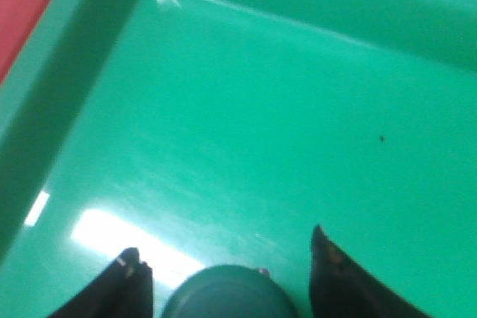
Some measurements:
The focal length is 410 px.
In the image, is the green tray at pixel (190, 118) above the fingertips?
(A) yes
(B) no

A

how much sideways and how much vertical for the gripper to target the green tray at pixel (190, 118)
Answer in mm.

left 19mm, then up 19mm

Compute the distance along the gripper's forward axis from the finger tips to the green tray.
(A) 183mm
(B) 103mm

B

